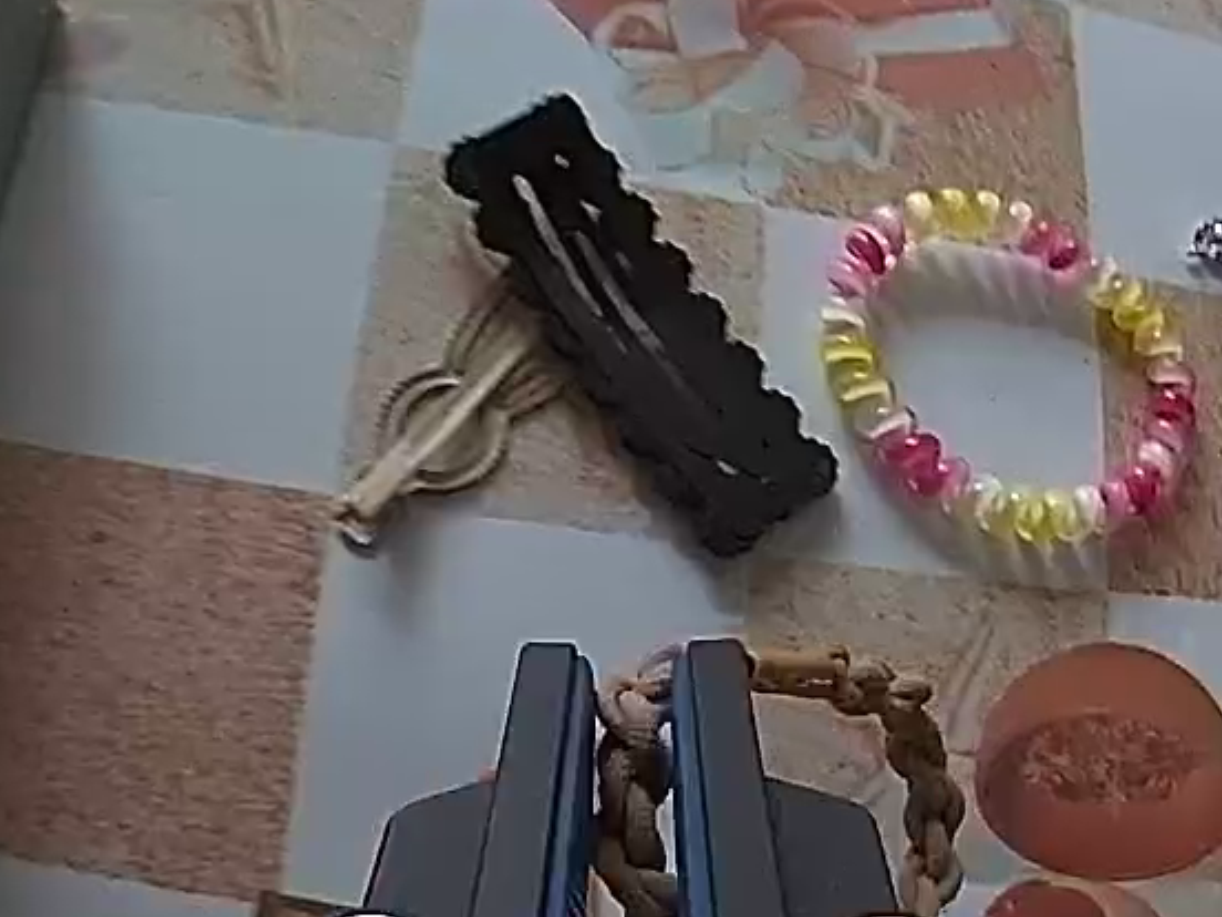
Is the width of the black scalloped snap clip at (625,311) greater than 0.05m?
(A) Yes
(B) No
(B)
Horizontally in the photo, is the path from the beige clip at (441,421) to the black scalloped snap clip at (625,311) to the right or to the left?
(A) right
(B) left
(A)
